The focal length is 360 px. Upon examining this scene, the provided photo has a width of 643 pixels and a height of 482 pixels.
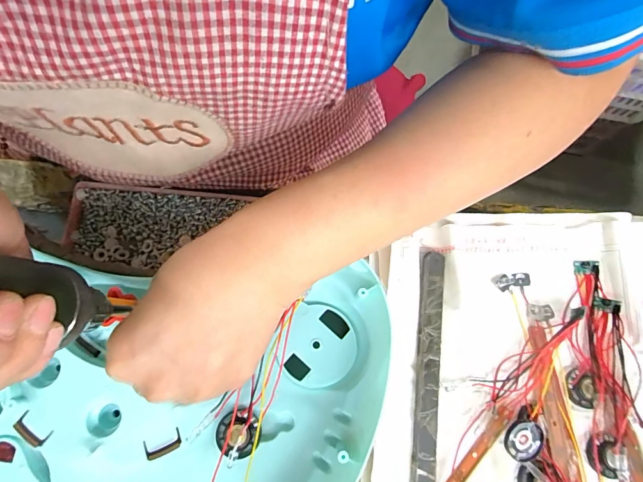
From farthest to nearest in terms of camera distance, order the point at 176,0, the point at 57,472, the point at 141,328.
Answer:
the point at 57,472 > the point at 141,328 > the point at 176,0

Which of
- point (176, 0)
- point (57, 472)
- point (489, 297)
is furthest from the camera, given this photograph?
point (489, 297)

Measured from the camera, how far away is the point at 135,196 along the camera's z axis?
30.2cm

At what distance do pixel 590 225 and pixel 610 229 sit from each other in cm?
1.3

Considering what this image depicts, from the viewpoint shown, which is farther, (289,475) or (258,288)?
(289,475)

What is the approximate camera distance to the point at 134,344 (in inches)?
6.49

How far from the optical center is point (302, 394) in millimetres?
238

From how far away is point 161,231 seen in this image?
0.30 meters

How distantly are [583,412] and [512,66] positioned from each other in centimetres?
24.7

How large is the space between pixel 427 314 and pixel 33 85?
265mm

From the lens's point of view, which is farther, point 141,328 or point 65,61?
point 141,328

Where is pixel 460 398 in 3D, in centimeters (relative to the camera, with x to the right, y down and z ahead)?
(10.3, 11.7, 27.0)

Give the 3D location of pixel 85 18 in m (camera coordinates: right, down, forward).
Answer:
(-0.080, -0.075, 0.124)

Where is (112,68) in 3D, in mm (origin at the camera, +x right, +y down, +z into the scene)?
(-82, -68, 143)

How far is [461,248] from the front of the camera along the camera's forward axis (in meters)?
0.30

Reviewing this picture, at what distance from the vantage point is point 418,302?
11.17 inches

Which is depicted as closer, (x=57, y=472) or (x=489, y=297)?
(x=57, y=472)

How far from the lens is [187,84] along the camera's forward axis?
0.15 meters

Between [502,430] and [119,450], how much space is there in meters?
0.25

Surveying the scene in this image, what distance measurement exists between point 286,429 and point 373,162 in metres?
0.18

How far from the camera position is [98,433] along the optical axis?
0.749 ft

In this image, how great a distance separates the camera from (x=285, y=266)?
0.17m

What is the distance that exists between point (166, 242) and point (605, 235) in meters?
0.35
